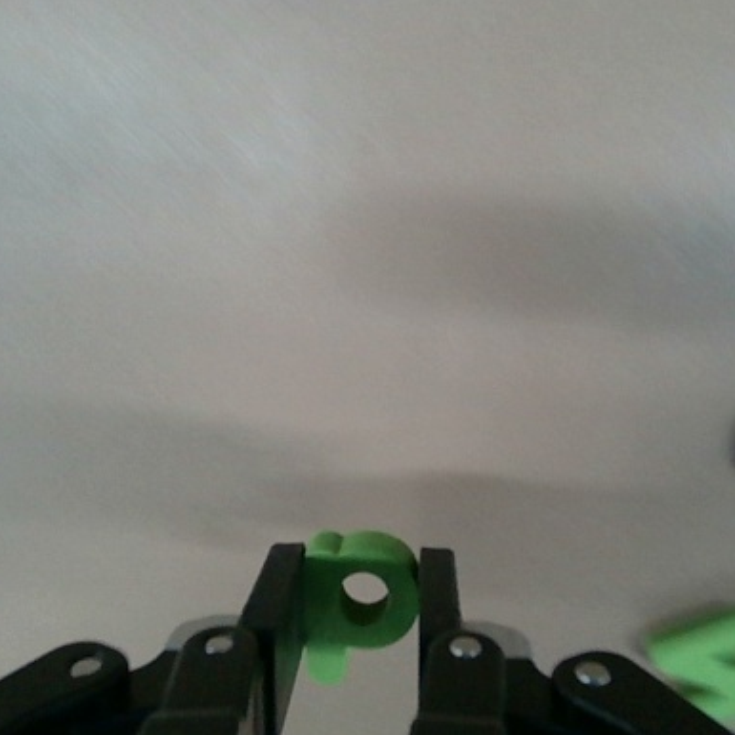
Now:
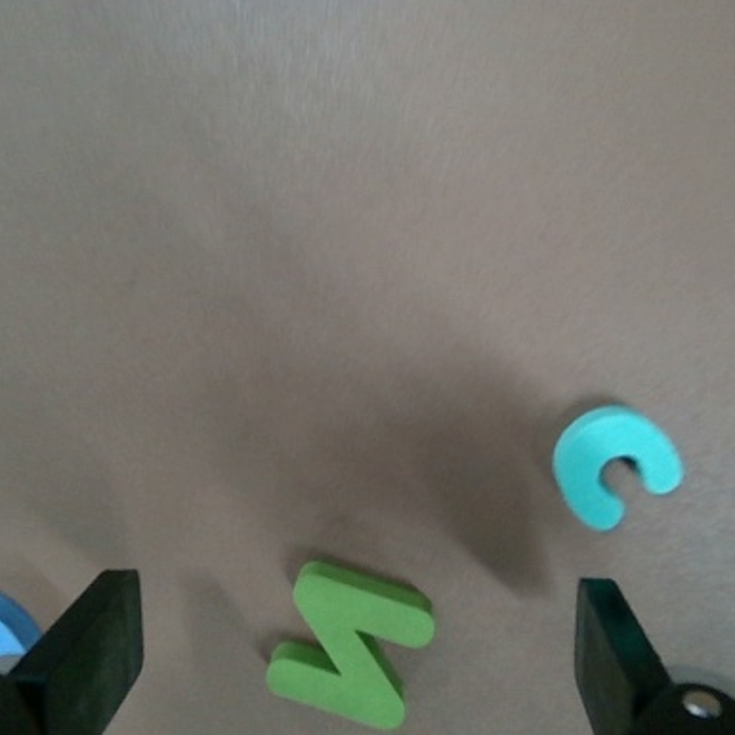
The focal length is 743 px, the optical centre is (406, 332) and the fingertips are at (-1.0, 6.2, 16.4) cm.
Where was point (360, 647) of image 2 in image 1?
[724, 666]
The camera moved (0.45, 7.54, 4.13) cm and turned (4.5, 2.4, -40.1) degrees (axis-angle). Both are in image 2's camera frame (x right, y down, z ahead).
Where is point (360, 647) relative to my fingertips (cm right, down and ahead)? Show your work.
Same point in image 1: (724, 666)
Lens distortion: small
Without the rotation = (724, 666) rotated by (-4.5, -2.4, 40.1) degrees = (386, 854)
Parallax in y = 854 - 647 = 207 px
Pixels from centre = 854 - 332 = 522 px
Depth = (focal length × move down - pixels from centre × move ahead) / parallax = (743 × 7.54 - 522 × 4.13) / 207 = (5602.22 - 2155.86) / 207 = 3446.36 / 207 = 16.6 cm
Right of the camera = (x - centre x) × depth / focal length = (360 - 406) × 16.6 / 743 = -1.0 cm
Down from the camera = (y - centre y) × depth / focal length = (647 - 332) × 16.6 / 743 = 7.0 cm
From the fingertips = (right, down, depth) - fingertips = (-1.0, 7.0, 16.6) - (-1.0, 6.2, 16.4) = (0.0, 0.8, 0.2) cm
Would closing now pinch that exact spot? yes
